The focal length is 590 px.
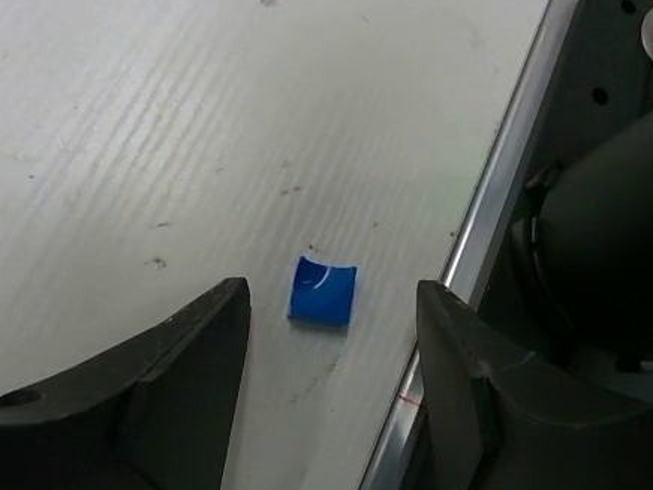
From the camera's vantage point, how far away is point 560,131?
0.179 metres

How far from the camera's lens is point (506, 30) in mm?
190

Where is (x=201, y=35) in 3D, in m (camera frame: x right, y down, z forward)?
(-0.037, -0.062, 0.172)

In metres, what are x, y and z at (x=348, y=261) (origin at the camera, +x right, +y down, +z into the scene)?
(0.006, 0.005, 0.165)

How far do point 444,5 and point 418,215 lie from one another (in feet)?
0.240

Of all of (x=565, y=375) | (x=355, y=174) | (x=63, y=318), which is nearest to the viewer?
(x=565, y=375)

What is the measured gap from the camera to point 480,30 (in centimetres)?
18.9

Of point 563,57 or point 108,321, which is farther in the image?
point 563,57

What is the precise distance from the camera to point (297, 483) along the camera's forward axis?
15.1cm

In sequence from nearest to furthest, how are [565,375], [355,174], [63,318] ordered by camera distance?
[565,375]
[63,318]
[355,174]

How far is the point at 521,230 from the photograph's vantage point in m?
0.161

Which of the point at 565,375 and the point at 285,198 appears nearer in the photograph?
the point at 565,375

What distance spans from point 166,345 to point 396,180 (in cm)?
9.4

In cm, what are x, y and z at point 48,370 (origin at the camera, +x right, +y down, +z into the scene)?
(-6.8, 3.1, 14.7)

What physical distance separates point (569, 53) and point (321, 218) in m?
0.100

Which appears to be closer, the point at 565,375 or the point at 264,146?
the point at 565,375

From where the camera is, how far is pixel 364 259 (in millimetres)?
166

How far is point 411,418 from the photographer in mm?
158

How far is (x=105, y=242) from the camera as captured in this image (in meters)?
0.156

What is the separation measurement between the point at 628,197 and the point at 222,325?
0.294 ft

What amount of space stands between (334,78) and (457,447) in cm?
11.9

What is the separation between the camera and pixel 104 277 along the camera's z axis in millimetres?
154

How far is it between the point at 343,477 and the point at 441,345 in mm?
62
